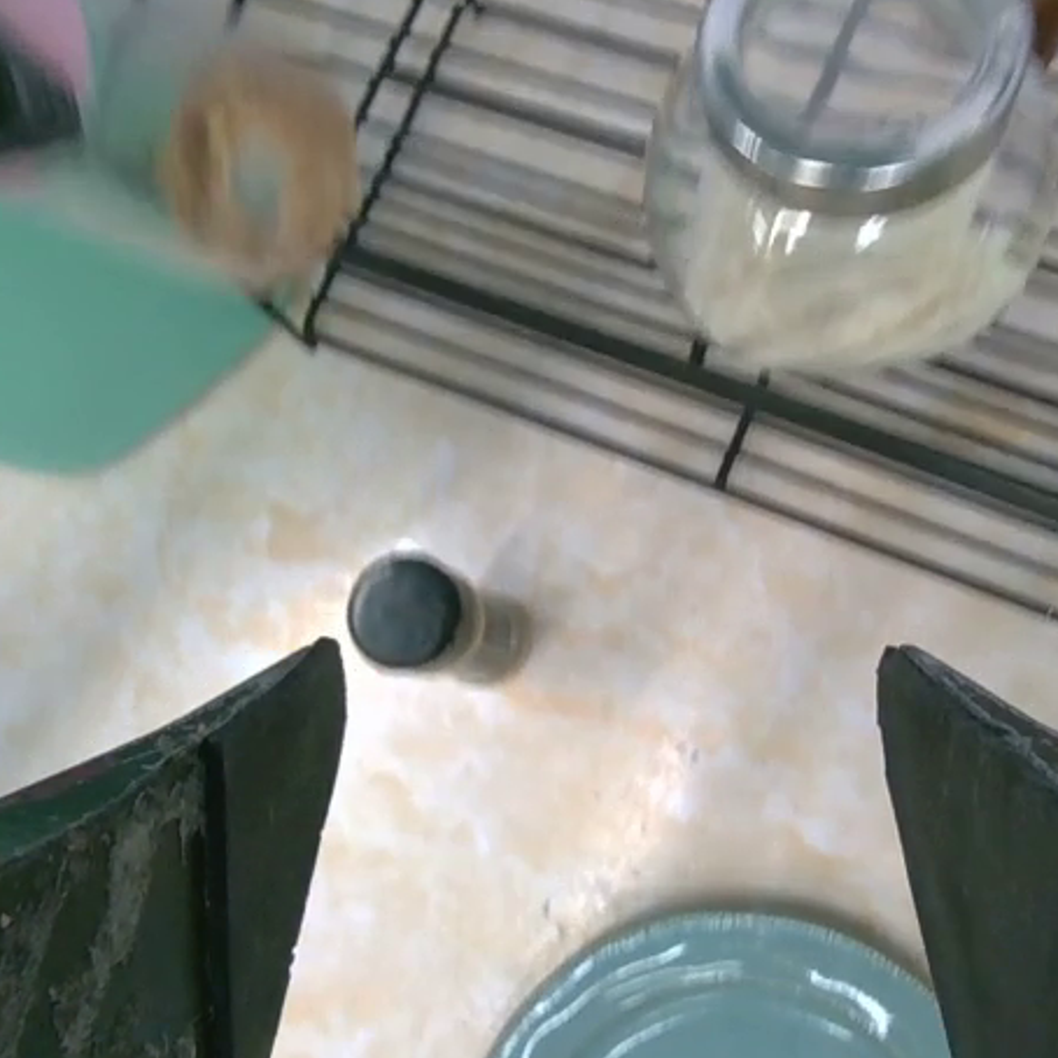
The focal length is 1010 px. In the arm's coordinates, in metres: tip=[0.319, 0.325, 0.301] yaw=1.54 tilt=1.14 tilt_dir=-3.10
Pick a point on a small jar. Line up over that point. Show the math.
Small jar: pixel (851, 168)
Spot straight below the gripper: (720, 756)
Error right in the picture ≈ 0.042 m
Error up in the picture ≈ 0.104 m
Picture right, in the arm's axes = (cos(yaw), sin(yaw)) = (cos(1.54), sin(1.54)) = (0.031, 1.000)
Picture up, in the arm's axes = (-sin(yaw), cos(yaw)) = (-1.000, 0.031)
Move = error right · picture right + error up · picture up = 0.042 · (0.031, 1.000) + 0.104 · (-1.000, 0.031) = (-0.103, 0.045) m
Target = tip + move = (0.319, 0.325) + (-0.103, 0.045) = (0.216, 0.370) m
Length of the move = √((-0.103)² + 0.045²) = 0.112 m
Already lined up (within 0.02 m)? 0.112 ≥ 0.02, so no
